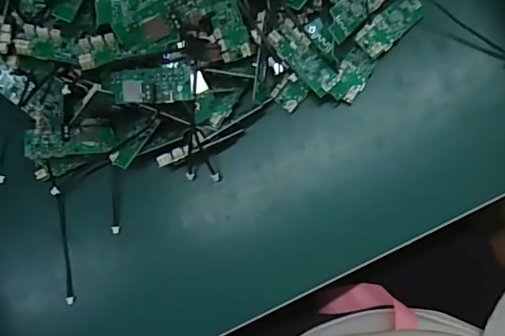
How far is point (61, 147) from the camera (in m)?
0.36
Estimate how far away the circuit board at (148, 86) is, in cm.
32.9
